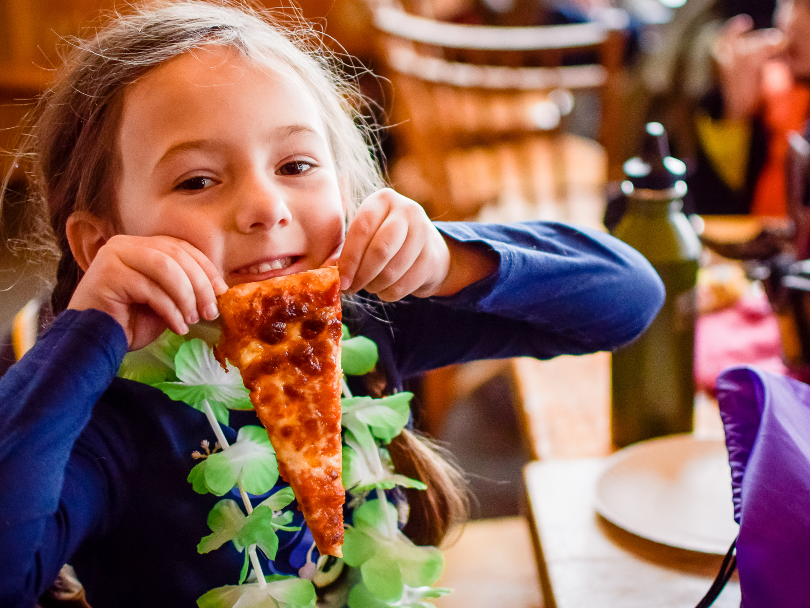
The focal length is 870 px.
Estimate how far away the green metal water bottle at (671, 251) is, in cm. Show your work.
Opposite edges: (657, 121), (657, 437)
Physical size ≈ 35.3 cm
Size in the image = 437 - 121 = 316 px
Depth = focal length * physical size / size in the image = 870 * 35.3 / 316 = 97.2 cm
